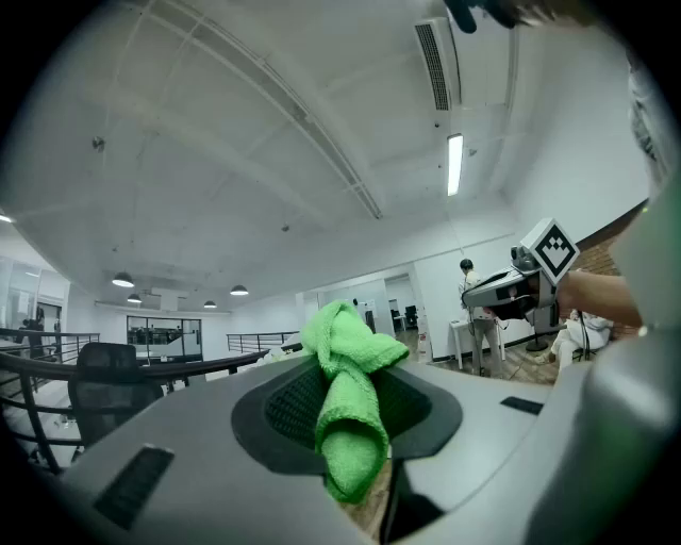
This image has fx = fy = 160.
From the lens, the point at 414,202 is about 3.45 m away.
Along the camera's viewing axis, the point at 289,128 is 1.68 m out.
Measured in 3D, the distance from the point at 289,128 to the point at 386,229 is 2.86 m.
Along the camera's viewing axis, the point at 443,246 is 3.10 m out.
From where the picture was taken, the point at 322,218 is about 3.80 m away.
